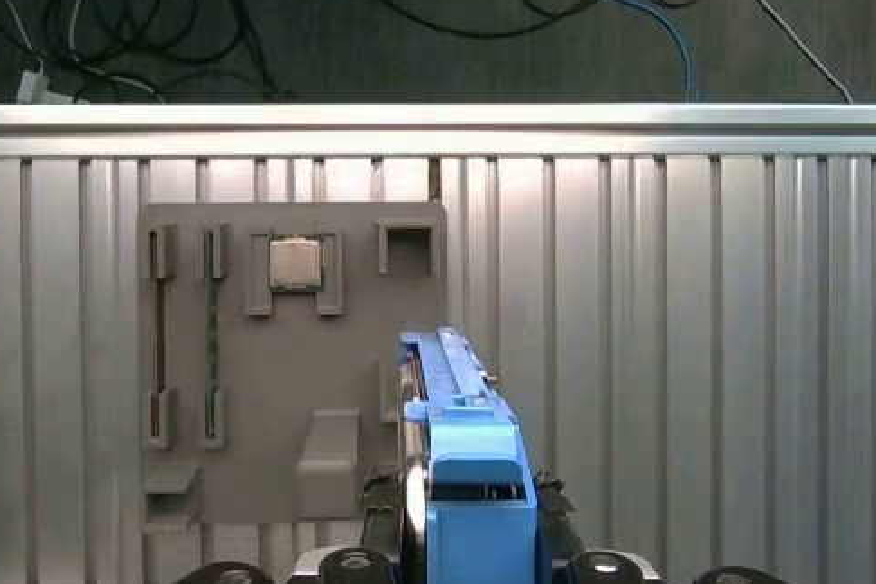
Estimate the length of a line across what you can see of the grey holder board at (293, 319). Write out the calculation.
True size ≈ 21.4 cm
Endpoints: (292, 205), (295, 520)
Apparent size = √((295 - 292)² + (520 - 205)²) = 315 px
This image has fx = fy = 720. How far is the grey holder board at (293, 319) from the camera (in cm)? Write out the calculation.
Depth = focal length × true size / apparent size = 720 × 21.4 / 315 = 48.9 cm
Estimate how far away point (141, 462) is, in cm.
48.2
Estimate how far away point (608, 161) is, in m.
0.499
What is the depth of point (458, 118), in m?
0.491
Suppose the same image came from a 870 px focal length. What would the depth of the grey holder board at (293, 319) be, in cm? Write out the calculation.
Depth = focal length × true size / apparent size = 870 × 21.4 / 315 = 59.1 cm
